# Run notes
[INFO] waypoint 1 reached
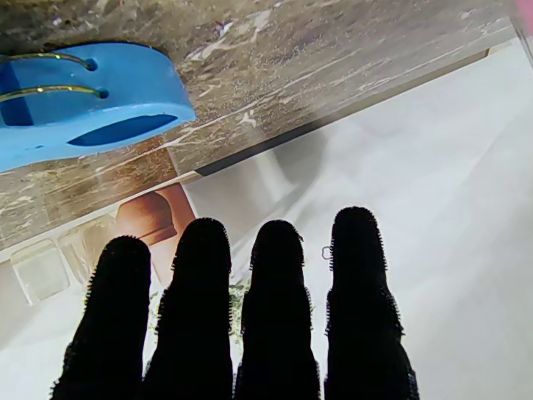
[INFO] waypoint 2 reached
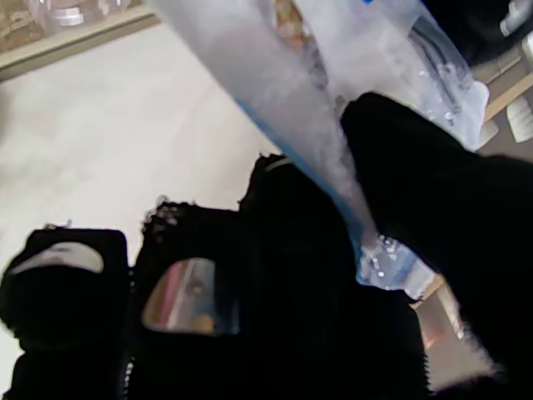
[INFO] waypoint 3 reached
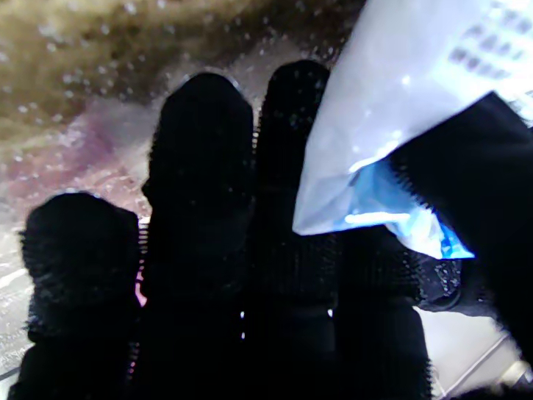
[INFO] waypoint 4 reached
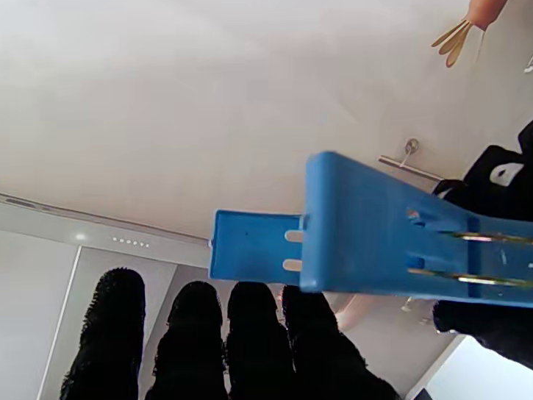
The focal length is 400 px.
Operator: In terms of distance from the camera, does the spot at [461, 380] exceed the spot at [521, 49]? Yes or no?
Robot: Yes.
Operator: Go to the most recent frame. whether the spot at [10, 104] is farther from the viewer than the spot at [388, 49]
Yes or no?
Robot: No.
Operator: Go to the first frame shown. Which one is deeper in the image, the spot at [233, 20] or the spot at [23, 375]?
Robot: The spot at [23, 375].
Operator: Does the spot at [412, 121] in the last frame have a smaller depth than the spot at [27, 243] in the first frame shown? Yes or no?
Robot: No.
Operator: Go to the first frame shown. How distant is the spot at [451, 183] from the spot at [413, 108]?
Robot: 13.0cm.
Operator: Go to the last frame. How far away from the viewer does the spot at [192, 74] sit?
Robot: 60.0cm.
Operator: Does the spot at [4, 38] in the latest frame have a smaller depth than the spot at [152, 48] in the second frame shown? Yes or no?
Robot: Yes.
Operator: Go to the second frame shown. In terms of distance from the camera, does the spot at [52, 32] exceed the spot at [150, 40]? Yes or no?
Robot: No.
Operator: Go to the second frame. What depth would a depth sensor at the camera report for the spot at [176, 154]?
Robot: 62.8cm.
